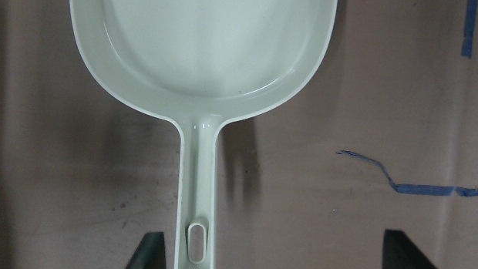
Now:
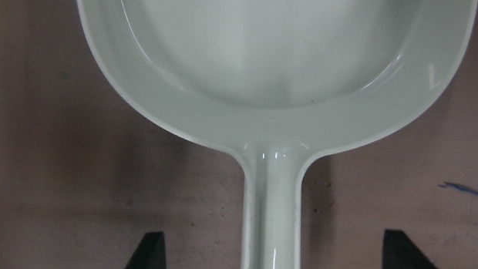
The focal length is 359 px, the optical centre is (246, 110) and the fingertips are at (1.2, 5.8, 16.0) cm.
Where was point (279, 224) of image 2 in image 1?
[203, 169]
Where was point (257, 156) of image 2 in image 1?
[191, 126]
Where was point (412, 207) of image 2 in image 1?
[317, 169]
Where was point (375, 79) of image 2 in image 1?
[283, 75]
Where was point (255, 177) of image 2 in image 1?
[190, 139]
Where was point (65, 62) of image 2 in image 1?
[65, 66]
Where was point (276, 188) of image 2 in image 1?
[203, 146]
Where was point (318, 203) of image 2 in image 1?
[248, 166]
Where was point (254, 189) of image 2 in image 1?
[189, 146]
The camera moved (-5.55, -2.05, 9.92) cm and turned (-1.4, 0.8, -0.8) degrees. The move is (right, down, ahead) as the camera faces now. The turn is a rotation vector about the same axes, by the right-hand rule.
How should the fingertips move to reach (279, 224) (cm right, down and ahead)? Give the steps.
Match in image 1: (203, 169)
Lens distortion: small
Without the rotation = (203, 169) rotated by (1.4, -0.8, 0.8) degrees = (197, 159)
Disparity in x = 197 − 279 = -82 px
Pixels from centre = 197 − 246 = -49 px
Depth = (focal length × move right − pixels from centre × move ahead) ÷ disparity = (359 × (-5.55) − (-49) × 9.92) ÷ (-82) = (-1992.45 − (-486.08)) ÷ (-82) = -1506.37 ÷ (-82) = 18.4 cm
Right of the camera = (x − centre x) × depth ÷ focal length = (279 − 246) × 18.4 ÷ 359 = 1.7 cm
Down from the camera = (y − centre y) × depth ÷ focal length = (224 − 110) × 18.4 ÷ 359 = 5.8 cm
Offset = (right, down, depth) − fingertips = (1.7, 5.8, 18.4) − (1.2, 5.8, 16.0) = (0.5, 0.0, 2.4) cm
Between the fingers? no
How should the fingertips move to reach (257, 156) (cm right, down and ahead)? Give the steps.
Match in image 1: (191, 126)
Lens distortion: small
Without the rotation = (191, 126) rotated by (1.4, -0.8, 0.8) degrees = (186, 116)
Disparity in x = 186 − 257 = -71 px
Pixels from centre = 186 − 246 = -60 px
Depth = (focal length × move right − pixels from centre × move ahead) ÷ disparity = (359 × (-5.55) − (-60) × 9.92) ÷ (-71) = (-1992.45 − (-595.2)) ÷ (-71) = -1397.25 ÷ (-71) = 19.7 cm
Right of the camera = (x − centre x) × depth ÷ focal length = (257 − 246) × 19.7 ÷ 359 = 0.6 cm
Down from the camera = (y − centre y) × depth ÷ focal length = (156 − 110) × 19.7 ÷ 359 = 2.5 cm
Offset = (right, down, depth) − fingertips = (0.6, 2.5, 19.7) − (1.2, 5.8, 16.0) = (-0.6, -3.3, 3.7) cm
Between the fingers? no
